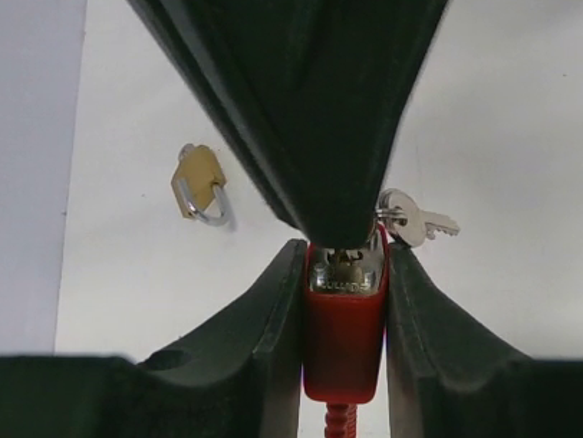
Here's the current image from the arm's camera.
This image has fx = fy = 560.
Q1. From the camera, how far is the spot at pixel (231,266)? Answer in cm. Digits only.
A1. 43.4

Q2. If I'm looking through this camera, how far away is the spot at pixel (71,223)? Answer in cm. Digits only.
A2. 63.9

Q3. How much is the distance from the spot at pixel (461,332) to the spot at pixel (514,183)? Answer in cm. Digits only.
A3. 21.7

